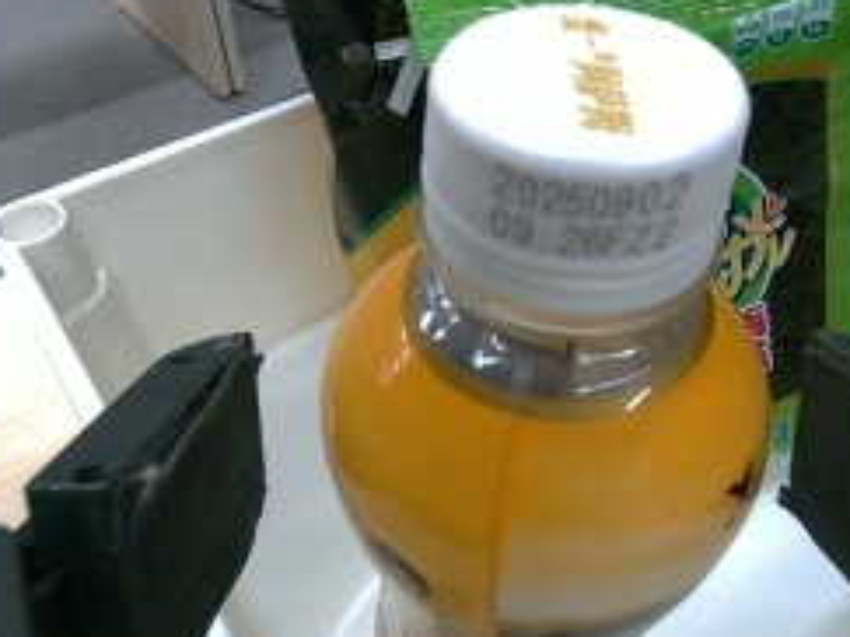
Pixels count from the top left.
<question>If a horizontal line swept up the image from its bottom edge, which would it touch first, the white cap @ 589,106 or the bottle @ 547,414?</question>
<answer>The bottle.</answer>
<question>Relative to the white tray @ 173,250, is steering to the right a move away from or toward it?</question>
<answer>Away from.</answer>
